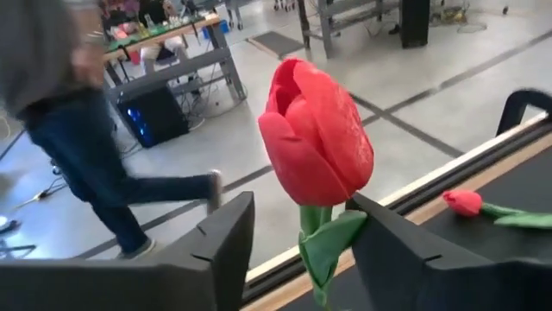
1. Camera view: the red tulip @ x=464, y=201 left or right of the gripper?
Hmm, right.
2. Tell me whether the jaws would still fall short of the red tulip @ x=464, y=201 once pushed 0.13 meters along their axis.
Yes.
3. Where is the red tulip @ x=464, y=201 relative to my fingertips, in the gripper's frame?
Go 0.245 meters right, 0.131 meters down and 0.241 meters forward.
